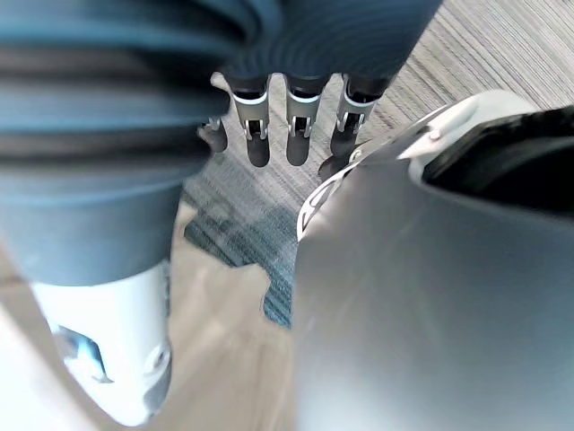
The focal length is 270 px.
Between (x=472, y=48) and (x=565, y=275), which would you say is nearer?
(x=565, y=275)

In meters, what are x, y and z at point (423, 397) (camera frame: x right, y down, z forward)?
(0.040, 0.048, 0.075)

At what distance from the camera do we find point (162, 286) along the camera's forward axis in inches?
2.89

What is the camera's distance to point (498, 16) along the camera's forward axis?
0.514 m

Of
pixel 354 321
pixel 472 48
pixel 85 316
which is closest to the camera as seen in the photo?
pixel 85 316

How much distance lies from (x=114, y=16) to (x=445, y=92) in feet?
2.116

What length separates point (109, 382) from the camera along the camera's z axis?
0.245 ft

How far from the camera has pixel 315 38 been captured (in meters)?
0.066

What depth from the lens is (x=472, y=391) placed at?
0.069 metres

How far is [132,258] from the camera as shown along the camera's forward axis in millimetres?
63

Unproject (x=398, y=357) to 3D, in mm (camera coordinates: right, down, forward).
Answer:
(37, 41, 85)

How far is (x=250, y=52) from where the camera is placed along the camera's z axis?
0.065 metres

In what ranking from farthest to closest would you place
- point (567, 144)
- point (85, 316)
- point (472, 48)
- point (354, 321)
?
point (472, 48)
point (567, 144)
point (354, 321)
point (85, 316)

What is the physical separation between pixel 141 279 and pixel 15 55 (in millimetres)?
48

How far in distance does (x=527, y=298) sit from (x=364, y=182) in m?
0.080

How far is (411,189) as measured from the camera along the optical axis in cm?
11.3

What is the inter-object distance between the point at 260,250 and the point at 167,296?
50.8cm

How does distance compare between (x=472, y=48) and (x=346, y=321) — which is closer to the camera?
(x=346, y=321)

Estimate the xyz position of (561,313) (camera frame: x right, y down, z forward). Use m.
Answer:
(0.071, 0.022, 0.067)

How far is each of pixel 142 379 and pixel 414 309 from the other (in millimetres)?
87

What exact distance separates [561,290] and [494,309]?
0.053 feet

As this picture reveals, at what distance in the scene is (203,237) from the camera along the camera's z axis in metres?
0.589
